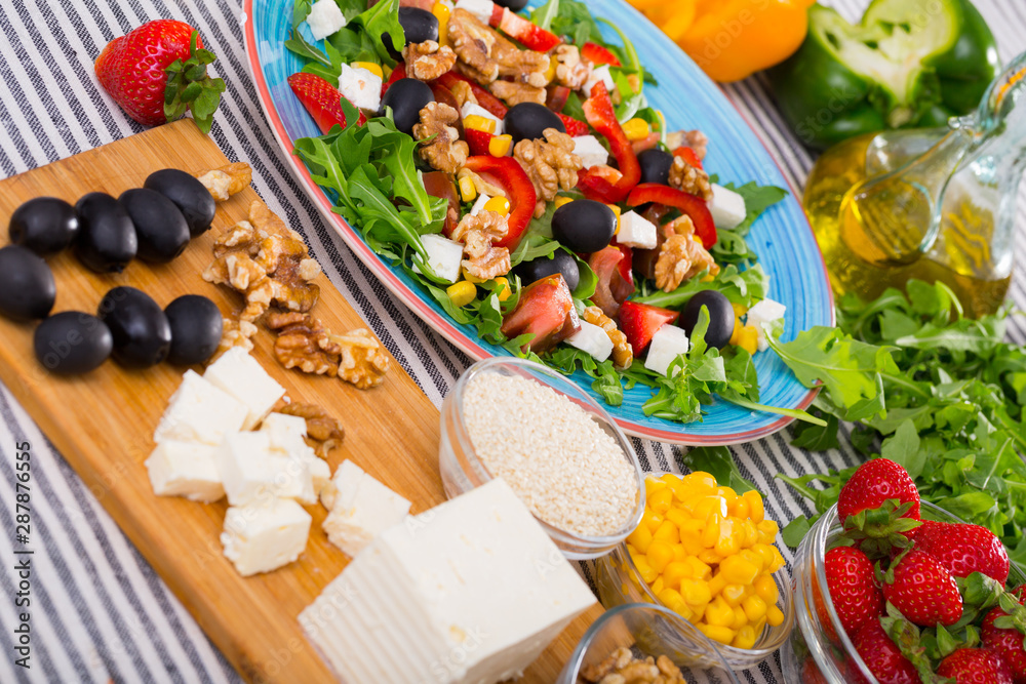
Do you think the whole strawberry with stem near <160, 74> or the feta cheese cube near <360, 509> is closer to the camera?
the feta cheese cube
gripper aperture needed for the glass bowl of corn near <706, 567>? Round it. Write numbers in words.
seven centimetres
How wide is the whole strawberry with stem near <160, 74> from the gripper's point of view? Round it. Write numbers in words.
four centimetres
teleop here, will the feta cheese cube near <360, 509> fit between the pads at 4 centimetres open? Reply YES or NO.
YES
Longest side of the black olive near <135, 327> — how long? Round it. Write numbers in words.
three centimetres
